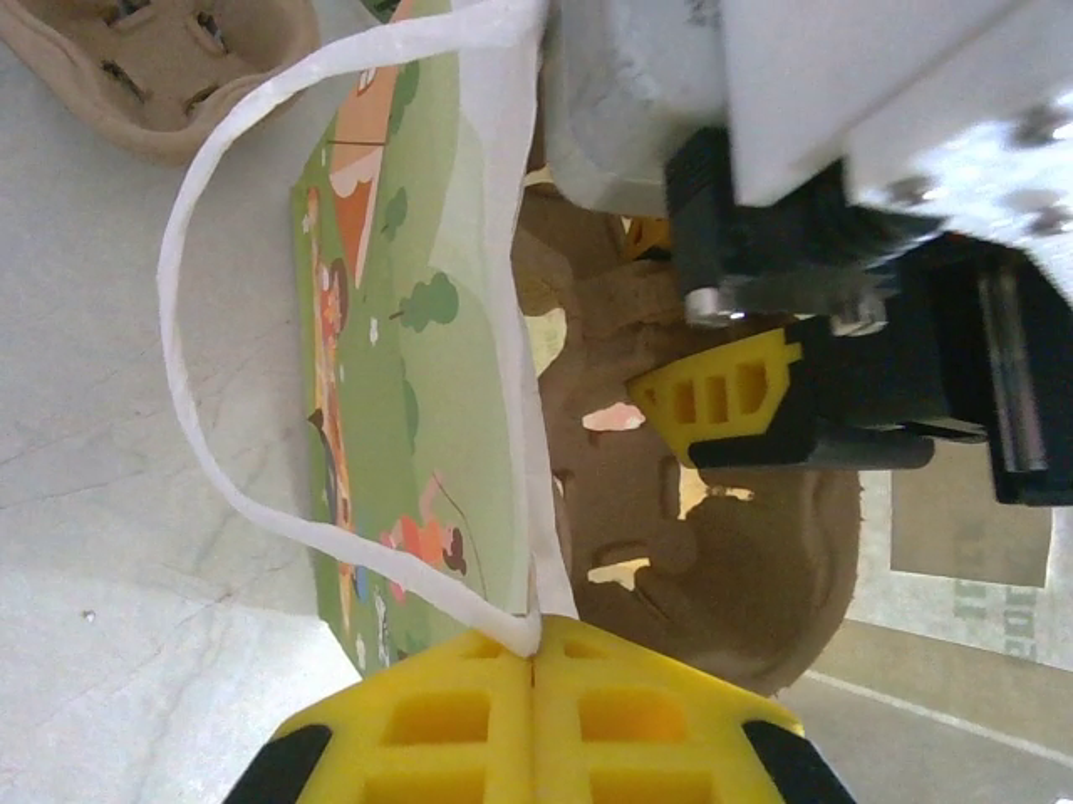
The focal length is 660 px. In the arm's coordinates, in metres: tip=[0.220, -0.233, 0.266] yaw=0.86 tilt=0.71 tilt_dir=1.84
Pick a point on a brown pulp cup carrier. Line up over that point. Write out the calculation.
Brown pulp cup carrier: at (151, 71)
Where the gripper would land: (312, 540)
Gap right in the picture ≈ -0.074 m
Gap up in the picture ≈ 0.205 m
Picture right, in the arm's axes = (cos(yaw), sin(yaw)) = (cos(0.86), sin(0.86)) = (0.652, 0.758)
Picture up, in the arm's axes = (-sin(yaw), cos(yaw)) = (-0.758, 0.652)
Move = gap right × picture right + gap up × picture up = -0.074 × (0.652, 0.758) + 0.205 × (-0.758, 0.652) = (-0.204, 0.078) m
Goal = tip + move = (0.220, -0.233) + (-0.204, 0.078) = (0.016, -0.155) m
Distance to move = √((-0.204)² + 0.078²) = 0.218 m
Lined up before the move (within 0.02 m)? 0.218 ≥ 0.02, so no
